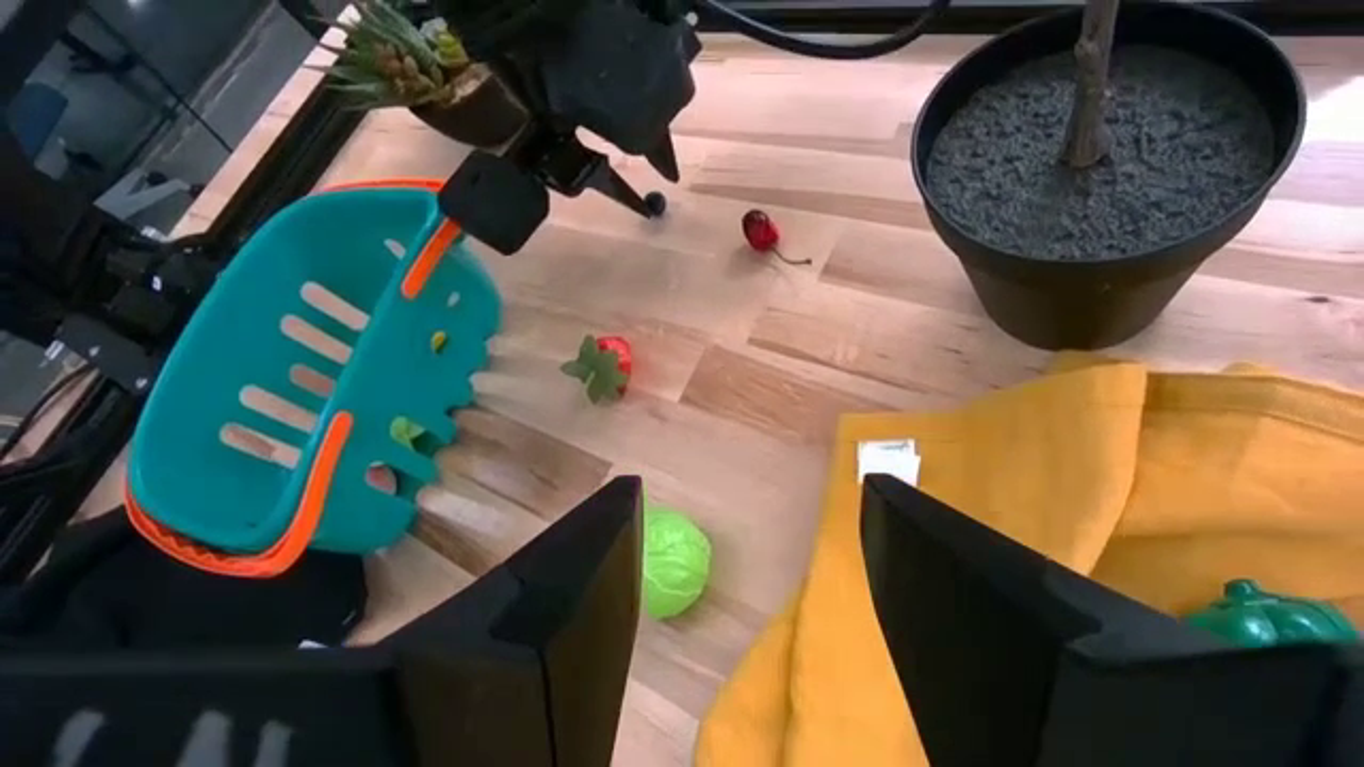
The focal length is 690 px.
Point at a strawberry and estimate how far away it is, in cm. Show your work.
Position in the image: (604, 365)
Endpoints: (582, 343), (625, 387)
Span in pixels = √((625 - 582)² + (387 - 343)²) = 62 px
True span ≈ 3.3 cm
Depth = focal length · true span / span in pixels = 690 · 3.3 / 62 = 36.7 cm
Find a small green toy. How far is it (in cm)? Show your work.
Position in the image: (674, 540)
Endpoints: (674, 615), (678, 513)
Span in pixels = √((678 - 674)² + (615 - 513)²) = 102 px
True span ≈ 4.5 cm
Depth = focal length · true span / span in pixels = 690 · 4.5 / 102 = 30.4 cm
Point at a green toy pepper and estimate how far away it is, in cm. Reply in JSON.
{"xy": [1258, 618], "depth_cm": 21.2}
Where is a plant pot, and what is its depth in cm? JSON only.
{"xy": [1068, 305], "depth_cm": 25.9}
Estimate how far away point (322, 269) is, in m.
0.48
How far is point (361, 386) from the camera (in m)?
0.35
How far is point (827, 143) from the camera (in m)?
0.42
